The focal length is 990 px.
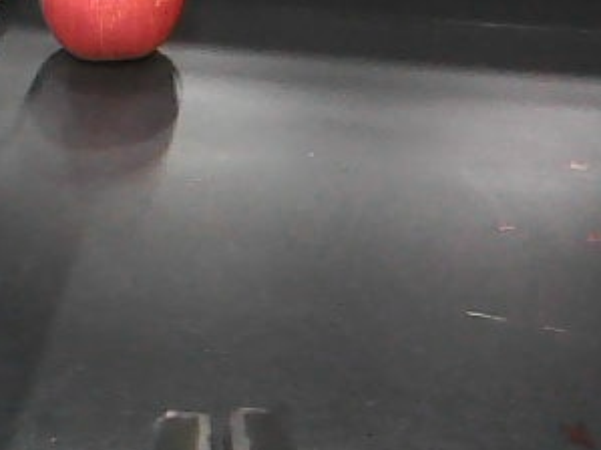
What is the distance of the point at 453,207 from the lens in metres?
0.581

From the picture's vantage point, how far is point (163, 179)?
57.7 cm

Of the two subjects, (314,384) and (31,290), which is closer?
(314,384)

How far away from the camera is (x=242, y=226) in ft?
1.794

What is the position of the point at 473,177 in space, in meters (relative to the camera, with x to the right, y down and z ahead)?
(0.103, -0.028, 0.610)

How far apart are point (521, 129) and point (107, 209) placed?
282 millimetres

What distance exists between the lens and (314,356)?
1.523 ft

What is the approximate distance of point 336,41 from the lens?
0.753 metres

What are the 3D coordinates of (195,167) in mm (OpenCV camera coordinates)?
(-63, -34, 591)

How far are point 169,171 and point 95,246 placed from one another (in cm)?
8.6

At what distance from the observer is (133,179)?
0.574 meters

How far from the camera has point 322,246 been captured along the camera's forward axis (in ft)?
1.765

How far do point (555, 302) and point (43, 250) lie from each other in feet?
0.865

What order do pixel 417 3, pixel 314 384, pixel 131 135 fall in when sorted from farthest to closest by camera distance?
pixel 417 3 > pixel 131 135 > pixel 314 384

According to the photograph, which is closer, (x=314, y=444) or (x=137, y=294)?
(x=314, y=444)

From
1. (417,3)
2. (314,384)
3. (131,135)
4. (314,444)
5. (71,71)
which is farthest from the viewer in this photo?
(417,3)

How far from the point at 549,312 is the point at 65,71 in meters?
0.364

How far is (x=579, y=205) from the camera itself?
0.592 meters

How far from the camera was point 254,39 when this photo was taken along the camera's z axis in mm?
744

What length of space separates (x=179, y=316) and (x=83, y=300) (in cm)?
4.9

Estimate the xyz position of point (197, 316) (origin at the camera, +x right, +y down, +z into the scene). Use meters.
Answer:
(-0.050, 0.045, 0.480)

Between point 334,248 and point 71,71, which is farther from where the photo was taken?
point 71,71

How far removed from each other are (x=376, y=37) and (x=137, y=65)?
0.619ft
